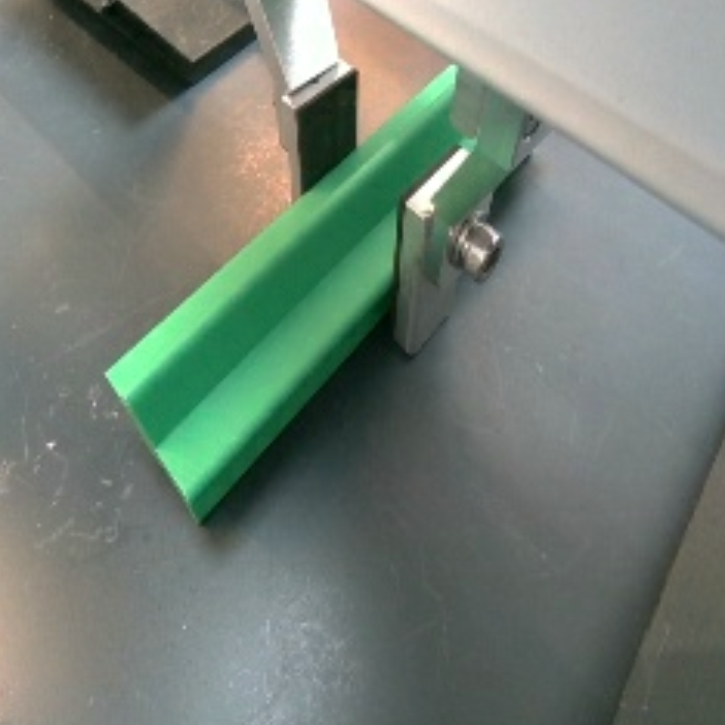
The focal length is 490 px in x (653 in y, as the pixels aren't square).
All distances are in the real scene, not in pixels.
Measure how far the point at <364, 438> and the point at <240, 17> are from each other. ~162 millimetres.
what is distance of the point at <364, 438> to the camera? ~127 millimetres.
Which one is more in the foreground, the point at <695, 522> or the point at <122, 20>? The point at <695, 522>.
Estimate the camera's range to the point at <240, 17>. ~209 millimetres.
